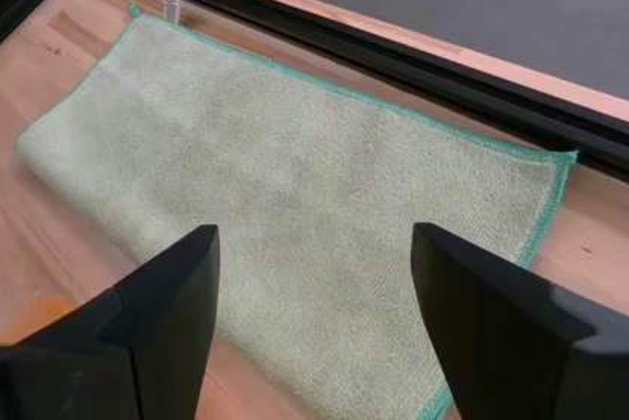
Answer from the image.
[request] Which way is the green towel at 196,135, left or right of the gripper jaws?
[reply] left
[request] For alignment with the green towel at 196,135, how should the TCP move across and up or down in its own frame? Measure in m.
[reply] left 0.069 and down 0.059
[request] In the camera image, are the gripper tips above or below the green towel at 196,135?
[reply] below
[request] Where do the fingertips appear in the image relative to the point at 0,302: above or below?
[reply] above
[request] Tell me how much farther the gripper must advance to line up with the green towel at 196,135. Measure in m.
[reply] 0.267
